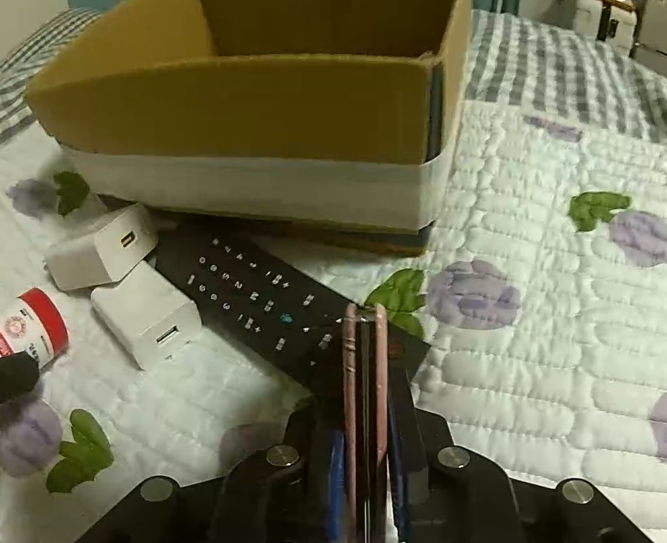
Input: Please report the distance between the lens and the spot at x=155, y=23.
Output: 23.8 cm
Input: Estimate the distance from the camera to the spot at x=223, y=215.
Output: 20.0 cm
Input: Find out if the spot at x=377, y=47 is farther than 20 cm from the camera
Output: Yes
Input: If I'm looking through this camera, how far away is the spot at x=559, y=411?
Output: 13.2 cm
